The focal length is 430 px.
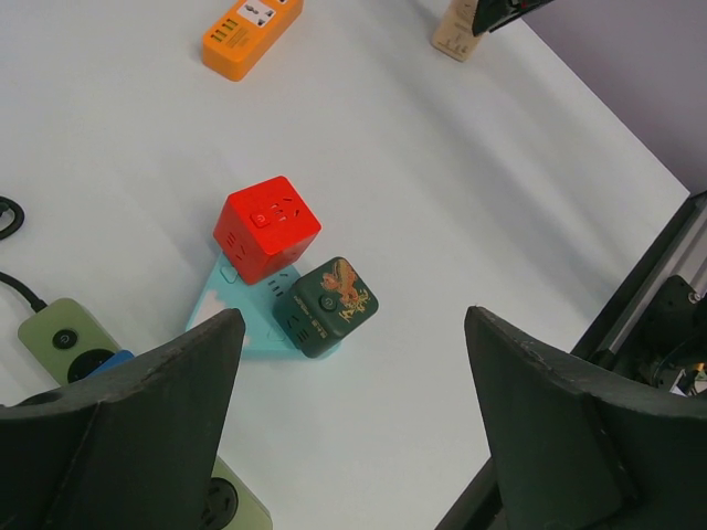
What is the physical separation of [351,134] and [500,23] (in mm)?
215

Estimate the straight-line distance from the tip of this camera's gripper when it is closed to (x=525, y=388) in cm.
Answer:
6.6

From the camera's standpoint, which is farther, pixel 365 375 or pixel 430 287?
pixel 430 287

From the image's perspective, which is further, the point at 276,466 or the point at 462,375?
the point at 462,375

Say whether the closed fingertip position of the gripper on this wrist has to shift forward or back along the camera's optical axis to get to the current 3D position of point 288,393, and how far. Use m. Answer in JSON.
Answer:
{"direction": "forward", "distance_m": 0.243}

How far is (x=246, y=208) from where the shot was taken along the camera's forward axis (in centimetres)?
33.7

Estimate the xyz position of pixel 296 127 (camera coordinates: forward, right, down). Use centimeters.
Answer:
(49.0, -6.9, -16.0)

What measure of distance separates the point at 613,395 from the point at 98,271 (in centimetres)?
41.2

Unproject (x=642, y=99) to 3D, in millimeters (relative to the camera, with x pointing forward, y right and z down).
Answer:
(666, 444, -263)

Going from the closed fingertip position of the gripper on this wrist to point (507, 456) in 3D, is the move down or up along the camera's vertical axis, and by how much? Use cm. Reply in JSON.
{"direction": "down", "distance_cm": 3.1}

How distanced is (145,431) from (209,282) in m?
0.300

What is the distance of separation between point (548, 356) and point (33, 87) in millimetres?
525

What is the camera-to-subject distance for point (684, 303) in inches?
21.58

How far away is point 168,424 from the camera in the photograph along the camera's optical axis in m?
0.092

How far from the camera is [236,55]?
1.530 ft

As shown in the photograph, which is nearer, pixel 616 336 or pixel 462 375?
pixel 462 375

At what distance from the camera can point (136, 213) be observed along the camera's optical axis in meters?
0.408

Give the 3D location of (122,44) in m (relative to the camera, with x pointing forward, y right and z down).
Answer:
(0.465, -0.256, -0.244)

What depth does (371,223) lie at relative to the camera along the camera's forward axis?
1.560 ft

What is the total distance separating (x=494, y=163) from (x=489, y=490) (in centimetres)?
38.1

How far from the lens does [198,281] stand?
0.403 metres

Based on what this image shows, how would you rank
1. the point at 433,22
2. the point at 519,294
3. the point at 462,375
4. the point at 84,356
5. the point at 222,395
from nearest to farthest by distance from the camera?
the point at 222,395
the point at 84,356
the point at 462,375
the point at 519,294
the point at 433,22

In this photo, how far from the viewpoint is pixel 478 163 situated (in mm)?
548

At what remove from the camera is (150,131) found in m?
0.440

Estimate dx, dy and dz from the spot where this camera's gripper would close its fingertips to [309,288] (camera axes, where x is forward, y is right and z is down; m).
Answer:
(0.184, -0.035, -0.002)

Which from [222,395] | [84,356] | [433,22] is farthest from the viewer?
[433,22]

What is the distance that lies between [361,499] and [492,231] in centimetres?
32.6
